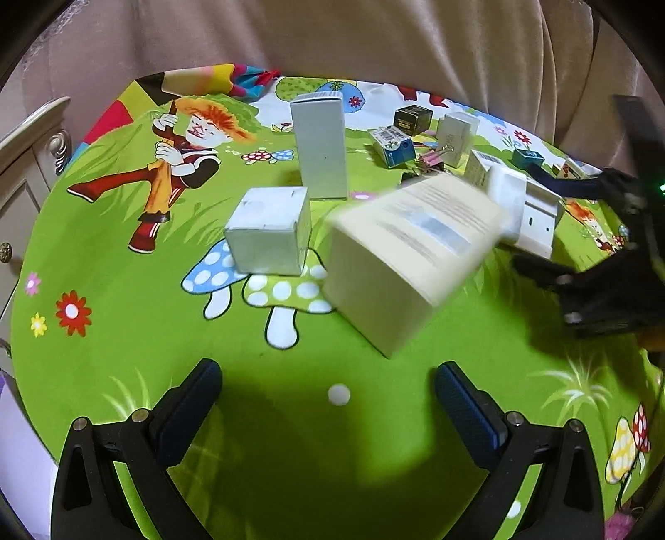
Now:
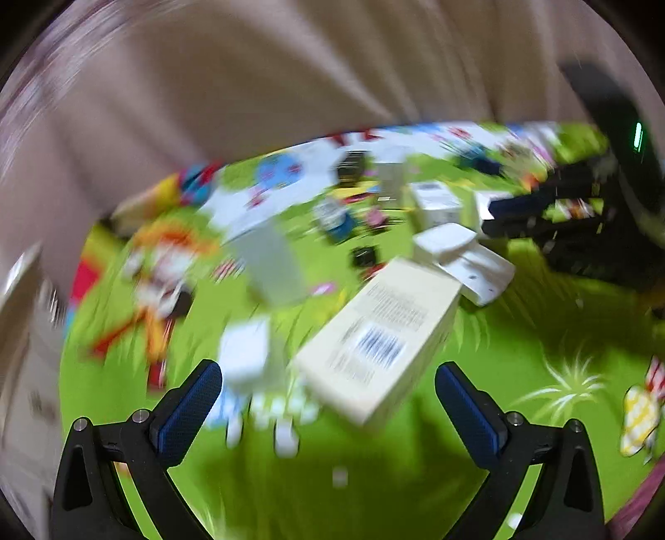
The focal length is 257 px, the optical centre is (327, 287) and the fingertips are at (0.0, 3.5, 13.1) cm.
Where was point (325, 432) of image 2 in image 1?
[332, 334]
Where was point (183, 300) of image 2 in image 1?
[203, 169]
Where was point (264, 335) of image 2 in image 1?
[303, 199]
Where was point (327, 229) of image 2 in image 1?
[382, 149]
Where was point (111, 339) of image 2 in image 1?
[111, 182]
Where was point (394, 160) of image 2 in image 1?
[463, 120]
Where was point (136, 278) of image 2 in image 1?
[161, 136]
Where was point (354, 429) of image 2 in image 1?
[367, 342]
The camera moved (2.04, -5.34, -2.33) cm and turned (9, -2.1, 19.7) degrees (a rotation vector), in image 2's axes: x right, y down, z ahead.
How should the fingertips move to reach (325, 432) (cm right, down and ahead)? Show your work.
Match in image 1: (332, 334)
Lens distortion: too large to triangulate
Depth ~ 14.4 cm
Right of the camera ~ -0.2 cm
Down from the camera ~ 9.1 cm
From the fingertips = (right, down, depth) - fingertips = (-0.2, 9.1, 14.4) - (0.0, 3.5, 13.1) = (-0.2, 5.6, 1.3) cm
Would the fingertips close on that exact spot? no
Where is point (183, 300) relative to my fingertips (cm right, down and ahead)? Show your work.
Match in image 1: (203, 169)
Lens distortion: too large to triangulate
Depth ~ 27.4 cm
Right of the camera ~ -17.4 cm
Down from the camera ~ 1.5 cm
From the fingertips = (right, down, depth) - fingertips = (-17.4, 1.5, 27.4) - (0.0, 3.5, 13.1) = (-17.4, -2.0, 14.3) cm
Would the fingertips close on that exact spot? no
